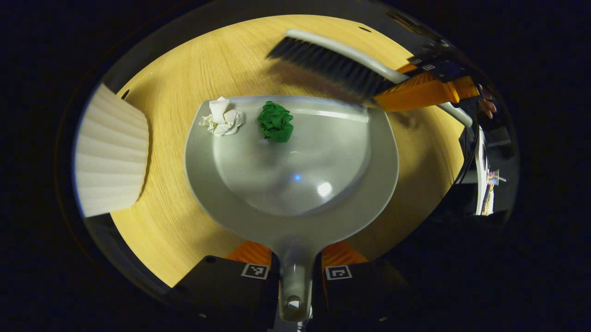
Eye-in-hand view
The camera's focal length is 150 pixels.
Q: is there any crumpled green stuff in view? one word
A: Yes
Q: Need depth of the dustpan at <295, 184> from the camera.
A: 16 cm
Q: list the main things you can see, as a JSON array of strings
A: ["grey dustpan", "brush with dark bristles", "crumpled green piece", "crumpled white piece", "white ribbed container", "wooden tabletop", "orange and black grippers"]
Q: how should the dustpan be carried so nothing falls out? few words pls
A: Keep it level, grip the handle
